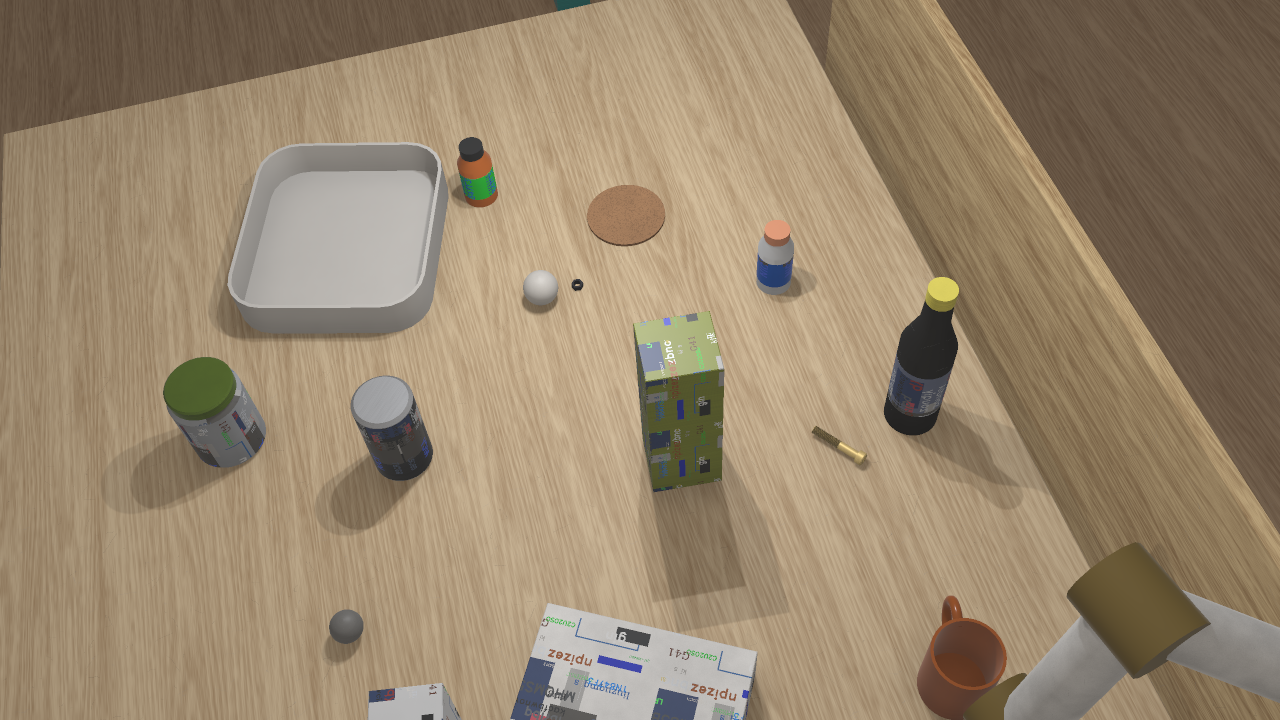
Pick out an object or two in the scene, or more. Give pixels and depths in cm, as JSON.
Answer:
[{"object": "bin", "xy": [341, 238], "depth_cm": 156.2}, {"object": "jar", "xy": [214, 412], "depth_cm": 129.7}]

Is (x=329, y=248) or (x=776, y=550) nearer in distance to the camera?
(x=776, y=550)

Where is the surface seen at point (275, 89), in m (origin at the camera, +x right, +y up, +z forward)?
(-0.516, 0.383, 1.727)

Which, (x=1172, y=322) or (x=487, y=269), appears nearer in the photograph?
(x=487, y=269)

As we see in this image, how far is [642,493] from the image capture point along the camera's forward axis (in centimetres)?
134.1

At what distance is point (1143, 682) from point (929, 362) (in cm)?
37.6

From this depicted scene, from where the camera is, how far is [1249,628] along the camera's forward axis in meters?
0.884

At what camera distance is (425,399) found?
56.01 inches

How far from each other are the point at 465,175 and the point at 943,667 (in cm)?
81.8

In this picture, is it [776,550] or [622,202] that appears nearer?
[776,550]

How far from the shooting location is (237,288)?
1489mm

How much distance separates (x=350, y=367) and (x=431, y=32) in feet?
5.705

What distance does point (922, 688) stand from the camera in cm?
118.7

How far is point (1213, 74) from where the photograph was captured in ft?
9.137

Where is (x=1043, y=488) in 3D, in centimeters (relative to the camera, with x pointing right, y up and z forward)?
(43.8, -13.9, 132.3)

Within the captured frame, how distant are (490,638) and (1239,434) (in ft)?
5.328

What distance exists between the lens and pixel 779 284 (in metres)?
1.469

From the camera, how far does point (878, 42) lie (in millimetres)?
1795
